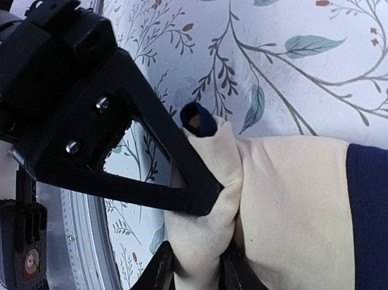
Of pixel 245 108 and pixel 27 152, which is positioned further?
pixel 245 108

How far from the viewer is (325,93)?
78mm

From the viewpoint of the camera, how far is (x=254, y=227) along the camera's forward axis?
0.269ft

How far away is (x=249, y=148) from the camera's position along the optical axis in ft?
0.299

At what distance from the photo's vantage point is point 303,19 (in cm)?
8.6

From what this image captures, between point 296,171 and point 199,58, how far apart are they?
9.6cm

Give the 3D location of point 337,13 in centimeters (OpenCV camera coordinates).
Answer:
(7.3, -6.6, 7.3)

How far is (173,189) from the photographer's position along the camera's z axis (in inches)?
3.29

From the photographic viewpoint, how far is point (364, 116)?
6.5cm

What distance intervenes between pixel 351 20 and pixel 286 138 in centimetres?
7.1

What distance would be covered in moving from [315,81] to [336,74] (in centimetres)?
1.1

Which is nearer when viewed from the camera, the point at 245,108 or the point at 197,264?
the point at 197,264

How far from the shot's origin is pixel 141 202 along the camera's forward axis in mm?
79

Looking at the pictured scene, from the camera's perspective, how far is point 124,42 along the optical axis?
0.218 metres

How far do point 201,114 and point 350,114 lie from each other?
6.5cm

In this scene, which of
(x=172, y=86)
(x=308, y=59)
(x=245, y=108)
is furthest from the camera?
(x=172, y=86)

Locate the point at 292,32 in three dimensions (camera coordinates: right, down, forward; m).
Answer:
(0.052, -0.059, 0.090)

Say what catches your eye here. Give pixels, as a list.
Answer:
- dark navy band (369, 218)
